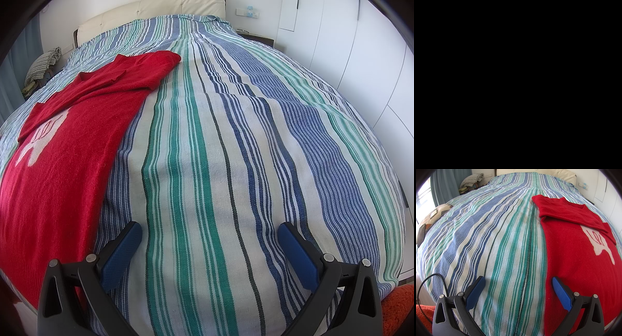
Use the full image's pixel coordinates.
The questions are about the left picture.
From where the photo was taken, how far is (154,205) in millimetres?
103

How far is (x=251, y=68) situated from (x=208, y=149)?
22.3 centimetres

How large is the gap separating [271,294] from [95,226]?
0.127m

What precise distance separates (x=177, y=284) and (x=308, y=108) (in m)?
0.218

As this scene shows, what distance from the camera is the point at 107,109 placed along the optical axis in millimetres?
152

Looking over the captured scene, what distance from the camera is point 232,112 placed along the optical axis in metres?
0.152

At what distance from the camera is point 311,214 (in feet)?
0.326

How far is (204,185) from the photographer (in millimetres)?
109

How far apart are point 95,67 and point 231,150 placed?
1.986ft

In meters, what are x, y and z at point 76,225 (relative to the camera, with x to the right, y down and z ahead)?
(-0.100, 0.034, 0.084)

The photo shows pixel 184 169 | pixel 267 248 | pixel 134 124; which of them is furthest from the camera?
pixel 134 124

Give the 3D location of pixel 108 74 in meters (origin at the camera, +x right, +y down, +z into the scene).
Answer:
(-0.199, -0.208, 0.215)

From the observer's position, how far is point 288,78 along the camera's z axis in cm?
20.8

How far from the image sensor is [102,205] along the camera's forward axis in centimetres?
10.1

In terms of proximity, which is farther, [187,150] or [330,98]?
[330,98]

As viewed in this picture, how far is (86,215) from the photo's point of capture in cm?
8.8

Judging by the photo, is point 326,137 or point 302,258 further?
point 326,137

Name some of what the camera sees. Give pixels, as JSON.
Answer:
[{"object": "sweater", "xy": [60, 154]}, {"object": "cream headboard", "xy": [157, 8]}]
